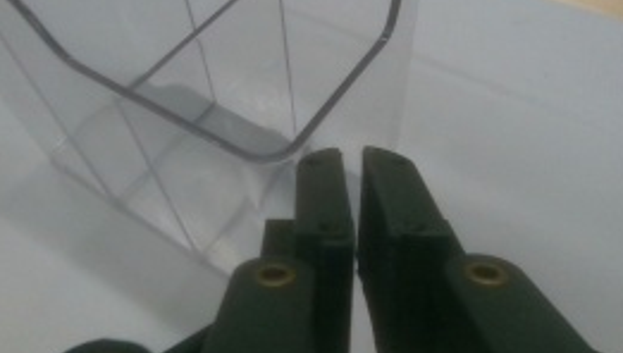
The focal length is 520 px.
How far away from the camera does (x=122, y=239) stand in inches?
7.30

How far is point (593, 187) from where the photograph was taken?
19.0 centimetres

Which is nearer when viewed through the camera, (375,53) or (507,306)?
(507,306)

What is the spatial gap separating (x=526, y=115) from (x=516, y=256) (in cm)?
6.5

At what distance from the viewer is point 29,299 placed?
0.571ft

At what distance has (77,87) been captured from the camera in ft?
0.39

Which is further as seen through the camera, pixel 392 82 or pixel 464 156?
pixel 464 156

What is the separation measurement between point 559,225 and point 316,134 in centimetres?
13.3

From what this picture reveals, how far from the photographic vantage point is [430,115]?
21.2 centimetres

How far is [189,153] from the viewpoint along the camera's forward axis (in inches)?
4.38

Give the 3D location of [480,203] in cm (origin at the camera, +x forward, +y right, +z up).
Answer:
(18.8, 6.1, -1.0)

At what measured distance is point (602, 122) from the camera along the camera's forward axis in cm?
20.7

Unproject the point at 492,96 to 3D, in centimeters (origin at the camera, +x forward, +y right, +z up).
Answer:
(21.7, 7.6, 3.4)

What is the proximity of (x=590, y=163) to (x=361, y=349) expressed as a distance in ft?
0.37

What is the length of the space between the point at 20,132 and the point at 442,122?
0.579 ft

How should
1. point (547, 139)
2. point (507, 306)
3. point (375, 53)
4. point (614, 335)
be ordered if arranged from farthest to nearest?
point (547, 139) → point (614, 335) → point (375, 53) → point (507, 306)

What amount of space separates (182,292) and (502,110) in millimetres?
143

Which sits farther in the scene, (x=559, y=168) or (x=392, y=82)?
(x=559, y=168)

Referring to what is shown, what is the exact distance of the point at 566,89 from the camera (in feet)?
0.72

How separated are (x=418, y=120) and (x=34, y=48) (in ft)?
0.47

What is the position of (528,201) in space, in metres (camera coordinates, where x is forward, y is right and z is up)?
(0.188, 0.078, -0.009)

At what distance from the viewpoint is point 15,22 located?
0.369ft

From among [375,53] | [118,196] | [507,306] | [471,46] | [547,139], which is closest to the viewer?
[507,306]
